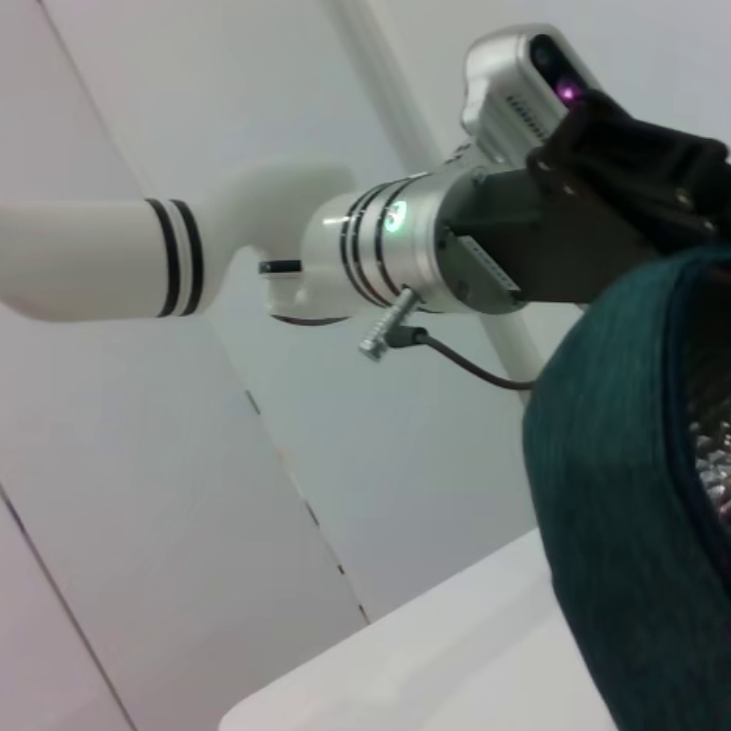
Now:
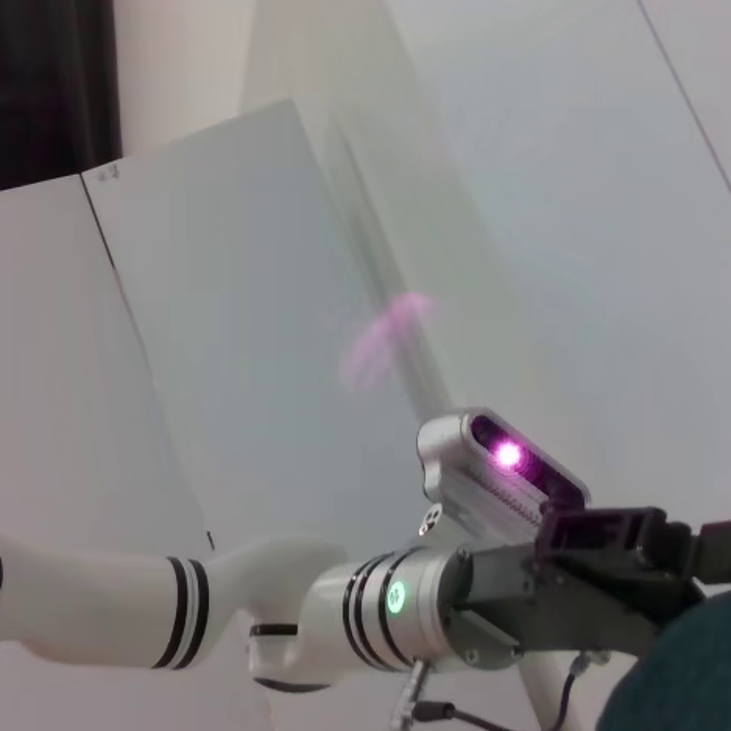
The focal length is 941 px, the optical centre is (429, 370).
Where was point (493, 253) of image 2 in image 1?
out of view
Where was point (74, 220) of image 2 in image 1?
out of view
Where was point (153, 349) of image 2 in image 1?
[96, 87]
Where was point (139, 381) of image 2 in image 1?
[87, 123]
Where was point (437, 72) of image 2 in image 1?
out of view
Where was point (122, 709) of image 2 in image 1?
[130, 452]
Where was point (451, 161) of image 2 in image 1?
out of view
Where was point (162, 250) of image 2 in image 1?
out of view
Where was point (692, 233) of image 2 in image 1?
out of view
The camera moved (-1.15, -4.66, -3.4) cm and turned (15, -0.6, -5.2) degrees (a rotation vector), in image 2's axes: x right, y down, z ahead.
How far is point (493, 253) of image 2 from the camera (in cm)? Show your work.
Match in image 1: out of view, so can't triangulate
Estimated depth ~ 107.9 cm
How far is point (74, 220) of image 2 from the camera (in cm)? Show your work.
Match in image 1: out of view, so can't triangulate
Estimated depth ~ 146.6 cm
